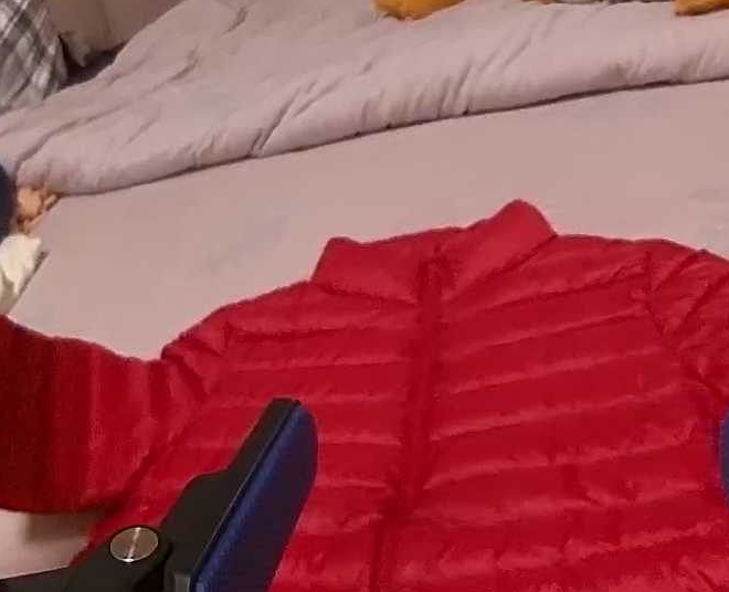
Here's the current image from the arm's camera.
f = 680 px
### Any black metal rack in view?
Nope

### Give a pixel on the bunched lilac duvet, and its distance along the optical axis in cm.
[409, 57], 80.6 centimeters

